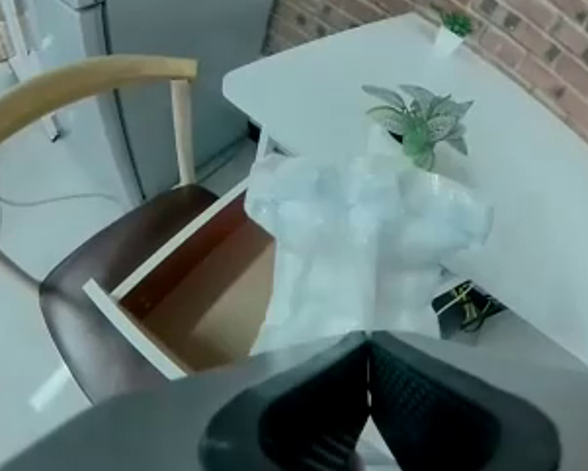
For the spot at pixel column 108, row 155 versus the spot at pixel column 567, row 161, the deeper object is the spot at pixel column 108, row 155.
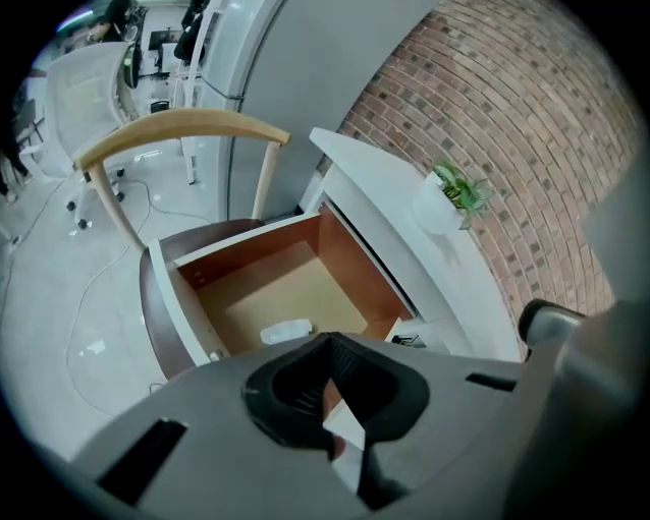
For the spot at pixel column 416, row 165 versus the spot at pixel column 345, row 142, the deeper object is the spot at pixel column 416, row 165.
